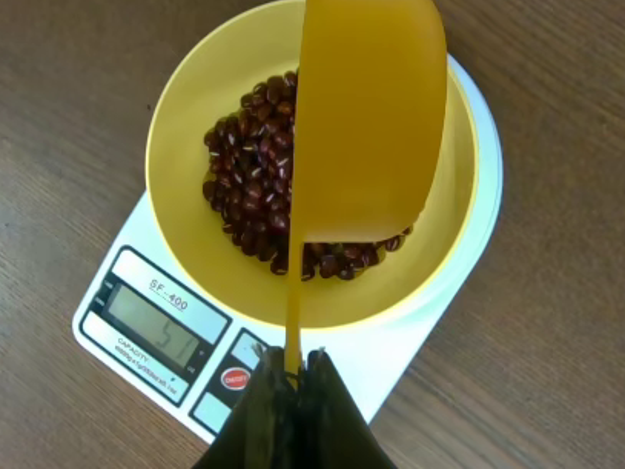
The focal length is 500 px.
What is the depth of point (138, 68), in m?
0.281
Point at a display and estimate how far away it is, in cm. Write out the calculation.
Pixel: (131, 308)
Endpoints: (114, 297), (190, 354)
Size in the image = sqrt((190 - 114)^2 + (354 - 297)^2) = 95 px
Physical size ≈ 4.9 cm
Distance from the camera = focal length * physical size / size in the image = 500 * 4.9 / 95 = 25.8 cm
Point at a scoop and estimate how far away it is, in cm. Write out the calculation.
Pixel: (373, 46)
Endpoints: (293, 169), (431, 178)
Size in the image = sqrt((431 - 293)^2 + (178 - 169)^2) = 138 px
Physical size ≈ 2.8 cm
Distance from the camera = focal length * physical size / size in the image = 500 * 2.8 / 138 = 10.1 cm
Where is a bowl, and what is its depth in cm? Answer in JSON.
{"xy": [248, 53], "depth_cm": 20.0}
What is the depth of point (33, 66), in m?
0.291
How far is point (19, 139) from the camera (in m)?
0.289
